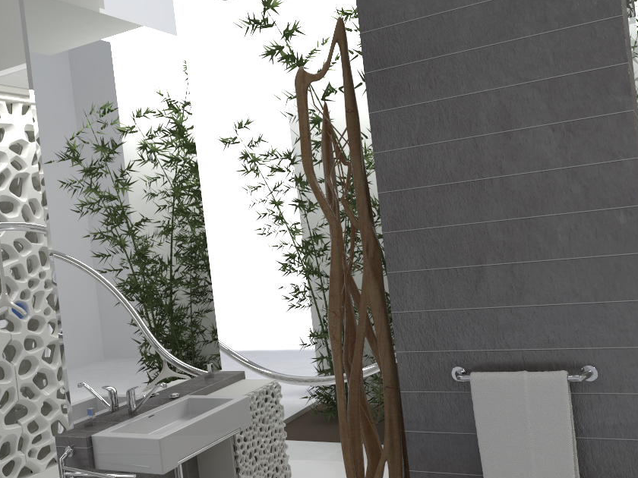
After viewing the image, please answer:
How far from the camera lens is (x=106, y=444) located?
116 inches

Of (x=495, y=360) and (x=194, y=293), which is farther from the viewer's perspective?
(x=194, y=293)

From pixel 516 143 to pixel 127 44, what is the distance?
2.38 m

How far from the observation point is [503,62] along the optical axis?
2009mm

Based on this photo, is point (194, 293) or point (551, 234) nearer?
point (551, 234)

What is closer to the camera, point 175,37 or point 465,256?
point 465,256

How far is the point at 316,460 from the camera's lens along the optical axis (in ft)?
15.8

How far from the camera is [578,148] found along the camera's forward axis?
75.7 inches

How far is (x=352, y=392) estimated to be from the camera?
246cm

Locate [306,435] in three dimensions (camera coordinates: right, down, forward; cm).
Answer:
(-11, 177, 610)

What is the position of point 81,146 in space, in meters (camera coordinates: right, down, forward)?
(-1.13, -0.44, 3.25)

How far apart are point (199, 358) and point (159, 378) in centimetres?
34

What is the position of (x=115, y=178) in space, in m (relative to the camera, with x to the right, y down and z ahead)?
(-1.02, -0.30, 3.43)

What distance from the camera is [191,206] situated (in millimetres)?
3925

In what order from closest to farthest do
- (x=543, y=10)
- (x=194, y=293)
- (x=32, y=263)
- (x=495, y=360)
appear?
(x=543, y=10) < (x=495, y=360) < (x=194, y=293) < (x=32, y=263)

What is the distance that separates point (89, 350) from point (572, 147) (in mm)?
2332

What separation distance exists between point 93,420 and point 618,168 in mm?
2501

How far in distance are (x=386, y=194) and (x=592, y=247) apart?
2.18ft

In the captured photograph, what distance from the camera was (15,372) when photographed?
17.7ft

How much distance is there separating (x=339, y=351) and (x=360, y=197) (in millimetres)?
558

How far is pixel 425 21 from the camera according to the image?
2.12 meters

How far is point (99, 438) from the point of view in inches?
116

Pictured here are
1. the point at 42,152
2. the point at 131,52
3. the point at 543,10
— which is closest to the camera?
the point at 543,10
